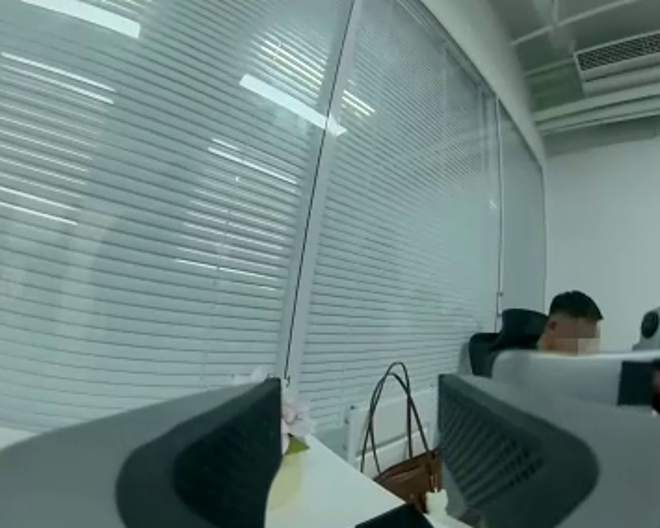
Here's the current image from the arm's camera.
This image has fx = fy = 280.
Q: How much more remote from the camera is pixel (595, 80) than pixel (448, 140)? Tell me briefly.
A: About 10.4 inches further away.
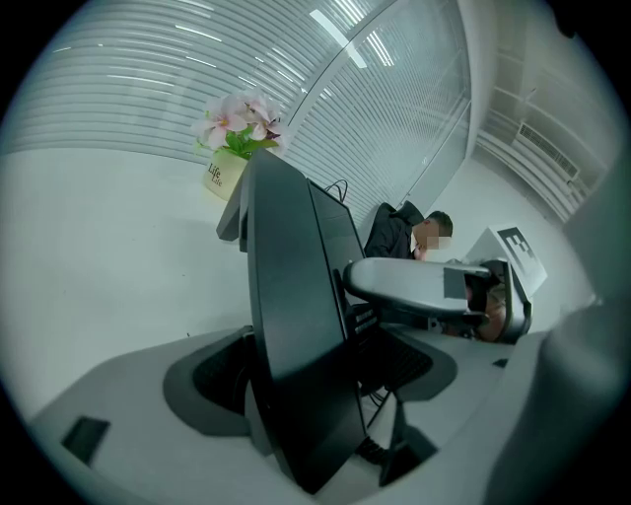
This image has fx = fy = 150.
Q: How much more remote from the camera is pixel (184, 240) than the handset located at (414, 282)? Tell me briefly.
A: About 2.1 inches further away.
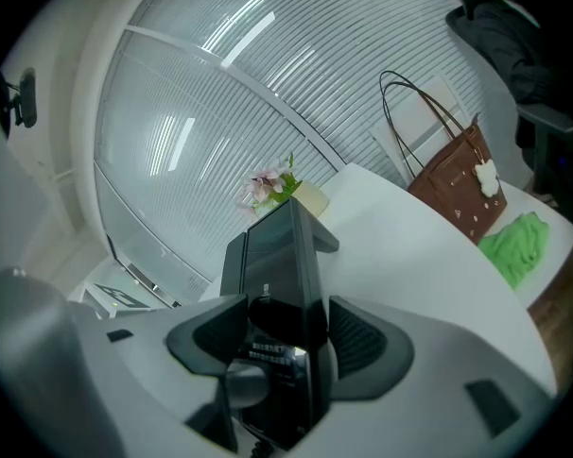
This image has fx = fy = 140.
Q: How much more remote from the camera is pixel (303, 105) than pixel (286, 173)? Tell me briefly.
A: About 3.3 inches further away.
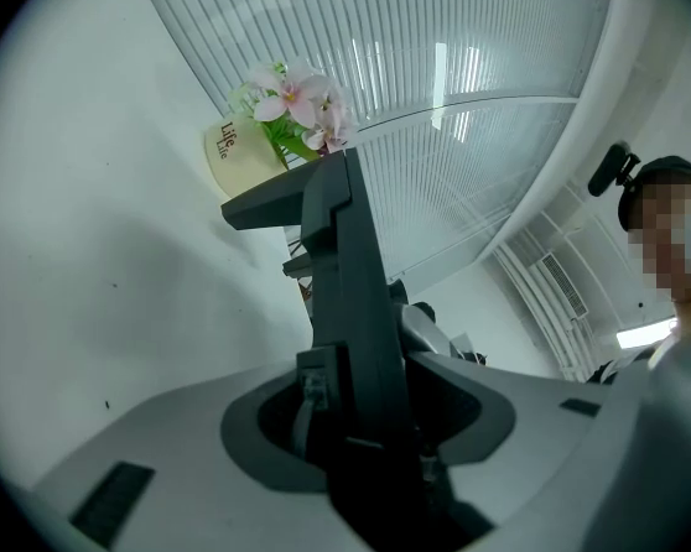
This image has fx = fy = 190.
Q: How much more remote from the camera is pixel (489, 251) than pixel (228, 119)? Tell me briefly.
A: About 69.3 inches further away.
